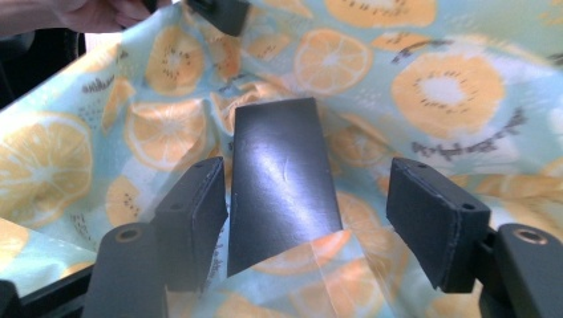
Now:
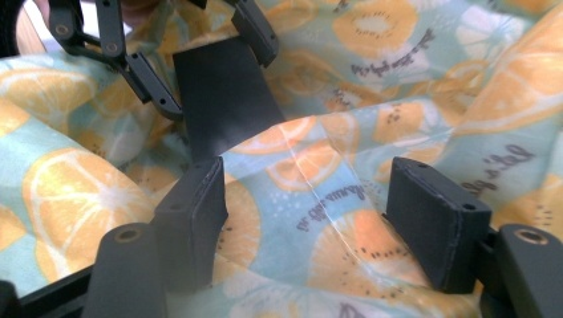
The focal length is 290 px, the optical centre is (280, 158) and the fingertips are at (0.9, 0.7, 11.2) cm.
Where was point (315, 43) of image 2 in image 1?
[369, 110]
